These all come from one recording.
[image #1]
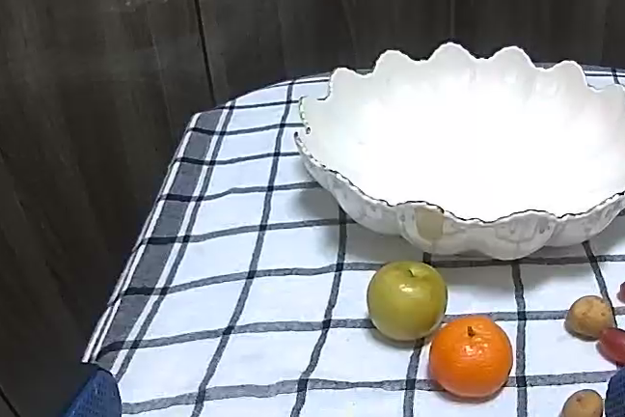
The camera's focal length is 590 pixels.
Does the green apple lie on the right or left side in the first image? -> right
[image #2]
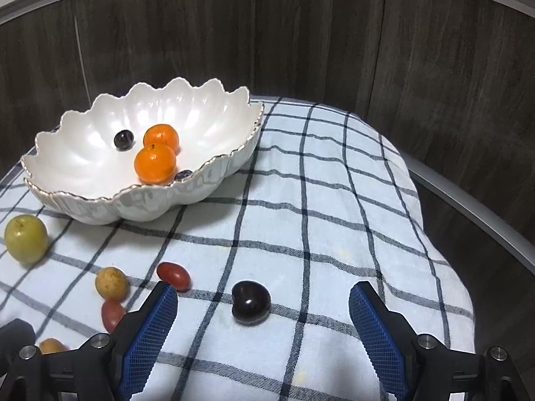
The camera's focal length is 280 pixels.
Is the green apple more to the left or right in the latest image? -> left
